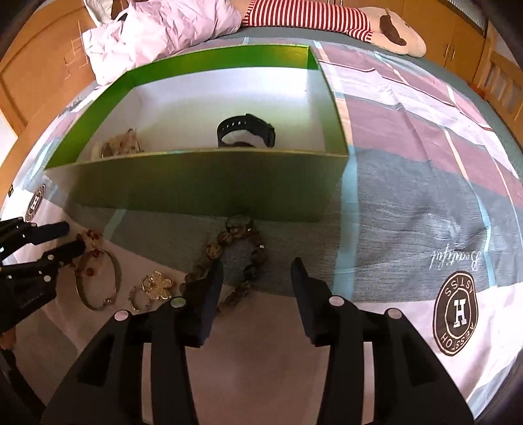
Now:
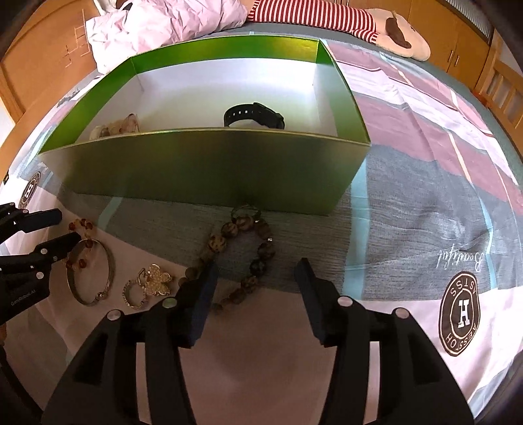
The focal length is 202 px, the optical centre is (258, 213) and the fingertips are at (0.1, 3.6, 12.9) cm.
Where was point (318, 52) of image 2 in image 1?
[308, 58]
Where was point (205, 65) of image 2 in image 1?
[200, 77]
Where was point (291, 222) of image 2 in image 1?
[282, 229]
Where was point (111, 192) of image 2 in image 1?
[115, 205]
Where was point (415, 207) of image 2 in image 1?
[407, 209]
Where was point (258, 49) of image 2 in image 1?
[252, 58]
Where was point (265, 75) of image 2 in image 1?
[260, 82]
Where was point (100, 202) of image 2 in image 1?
[105, 214]
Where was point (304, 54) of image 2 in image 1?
[296, 61]
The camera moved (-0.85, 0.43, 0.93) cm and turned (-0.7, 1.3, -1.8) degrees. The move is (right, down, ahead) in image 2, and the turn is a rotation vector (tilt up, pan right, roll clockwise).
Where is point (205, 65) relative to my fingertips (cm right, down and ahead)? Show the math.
Same point in image 1: (200, 77)
Lens distortion: too large to triangulate
Depth by eye ≈ 20.9 cm
Right of the camera ≈ -7.1 cm
Down from the camera ≈ -19.6 cm
Offset = (right, down, depth) - fingertips = (-7.1, -19.6, 20.9) - (0.1, 3.6, 12.9) = (-7.2, -23.2, 8.0) cm
Between the fingers? no
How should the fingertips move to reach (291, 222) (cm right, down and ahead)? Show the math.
Same point in image 1: (282, 229)
Lens distortion: small
Corrected for the turn = (282, 229) rotated by (0.7, -1.3, 1.8) degrees = (277, 227)
Shift in x = 277 - 291 = -14 px
Pixels from centre = 277 - 258 = 19 px
Depth = (focal length · move right - pixels from centre · move ahead) / shift = (202 · (-0.85) - 19 · 0.93) / (-14) = (-171.7 - 17.67) / (-14) = -189.37 / (-14) = 13.5 cm
Right of the camera = (x - centre x) · depth / focal length = (291 - 258) · 13.5 / 202 = 2.2 cm
Down from the camera = (y - centre y) · depth / focal length = (222 - 213) · 13.5 / 202 = 0.6 cm
Offset = (right, down, depth) - fingertips = (2.2, 0.6, 13.5) - (0.1, 3.6, 12.9) = (2.1, -3.0, 0.6) cm
Between the fingers? no
